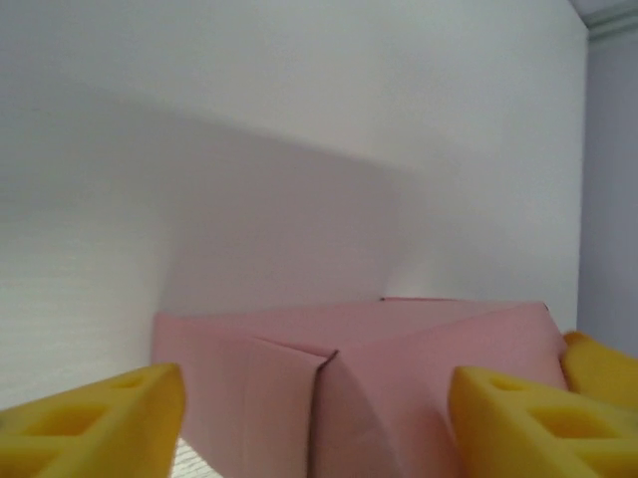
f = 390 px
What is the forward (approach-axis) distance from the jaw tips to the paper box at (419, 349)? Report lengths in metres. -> ~0.015 metres.
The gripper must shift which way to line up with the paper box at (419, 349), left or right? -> Right.
